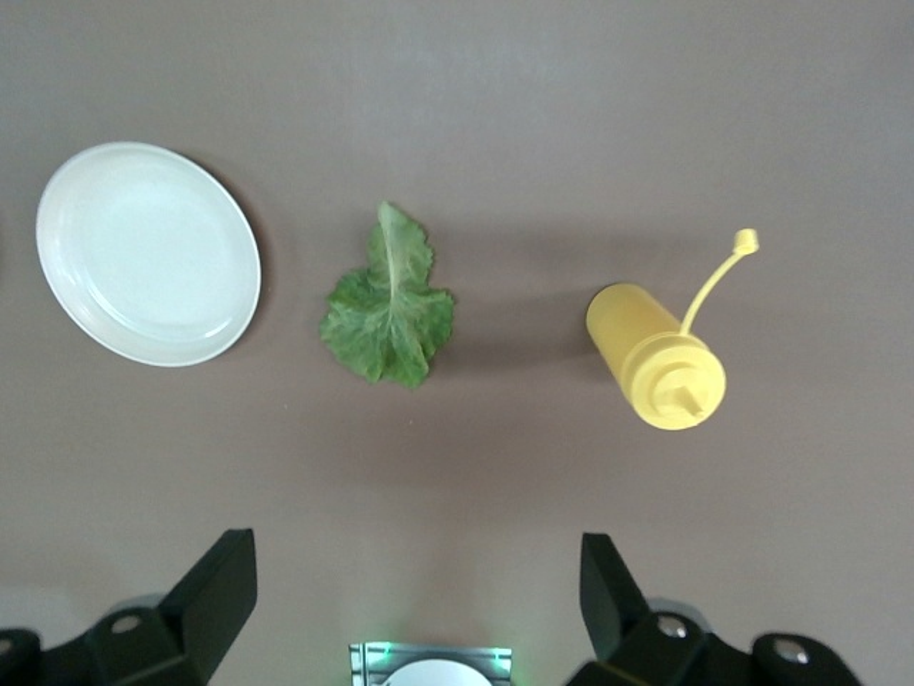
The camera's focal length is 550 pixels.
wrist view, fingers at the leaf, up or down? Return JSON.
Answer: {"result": "up"}
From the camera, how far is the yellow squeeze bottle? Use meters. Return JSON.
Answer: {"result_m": 0.286}
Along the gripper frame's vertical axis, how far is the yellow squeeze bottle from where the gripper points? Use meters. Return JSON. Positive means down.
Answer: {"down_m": -0.033}
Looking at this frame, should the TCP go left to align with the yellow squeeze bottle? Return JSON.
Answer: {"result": false}
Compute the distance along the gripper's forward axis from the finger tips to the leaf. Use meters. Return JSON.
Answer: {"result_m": 0.355}
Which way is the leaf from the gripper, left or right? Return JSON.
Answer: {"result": "left"}
